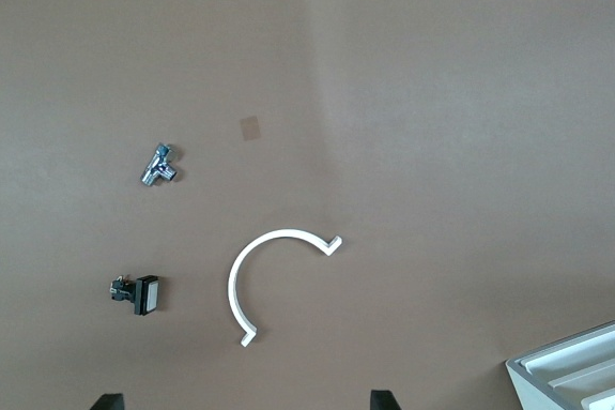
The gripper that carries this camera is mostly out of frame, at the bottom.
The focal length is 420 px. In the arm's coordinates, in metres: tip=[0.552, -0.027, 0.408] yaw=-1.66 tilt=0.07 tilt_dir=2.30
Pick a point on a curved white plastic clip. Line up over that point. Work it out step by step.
Curved white plastic clip: at (280, 233)
Where the gripper would land: (282, 247)
Gap right in the image ≈ -0.001 m
Gap up in the image ≈ 0.021 m
Image right, in the arm's axes = (cos(yaw), sin(yaw)) = (cos(-1.66), sin(-1.66)) = (-0.089, -0.996)
Image up, in the arm's axes = (-sin(yaw), cos(yaw)) = (0.996, -0.089)
Move = gap right × image right + gap up × image up = -0.001 × (-0.089, -0.996) + 0.021 × (0.996, -0.089) = (0.021, -0.001) m
Goal = tip + move = (0.552, -0.027) + (0.021, -0.001) = (0.573, -0.028) m
Length of the move = √(0.021² + (-0.001)²) = 0.021 m
Lined up before moving (within 0.02 m)? 0.021 ≥ 0.02, so no
